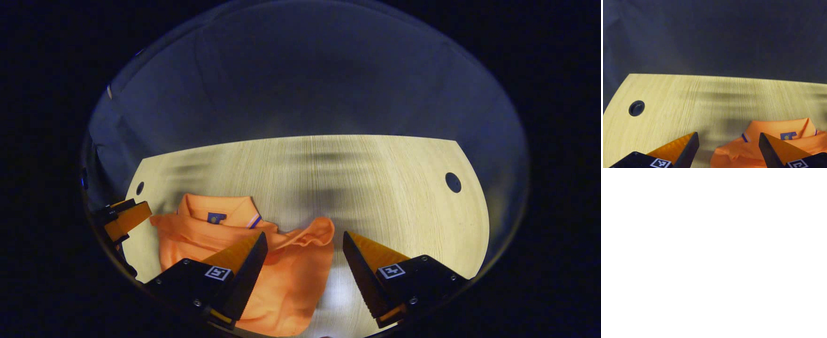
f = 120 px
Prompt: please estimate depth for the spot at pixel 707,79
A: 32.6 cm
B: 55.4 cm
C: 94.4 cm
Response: A: 32.6 cm

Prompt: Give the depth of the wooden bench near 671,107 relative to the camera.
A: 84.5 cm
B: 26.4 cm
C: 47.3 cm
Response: B: 26.4 cm

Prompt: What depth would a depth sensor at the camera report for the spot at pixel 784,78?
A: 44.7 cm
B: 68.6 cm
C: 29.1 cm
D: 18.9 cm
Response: C: 29.1 cm

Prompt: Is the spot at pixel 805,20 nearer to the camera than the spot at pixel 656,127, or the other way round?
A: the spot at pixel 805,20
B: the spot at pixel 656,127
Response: A: the spot at pixel 805,20

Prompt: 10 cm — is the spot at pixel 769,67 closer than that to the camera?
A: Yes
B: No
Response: B: No

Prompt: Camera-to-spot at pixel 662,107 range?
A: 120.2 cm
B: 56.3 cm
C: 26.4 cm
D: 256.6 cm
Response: C: 26.4 cm

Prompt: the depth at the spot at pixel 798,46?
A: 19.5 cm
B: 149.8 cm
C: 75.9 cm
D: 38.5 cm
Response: A: 19.5 cm

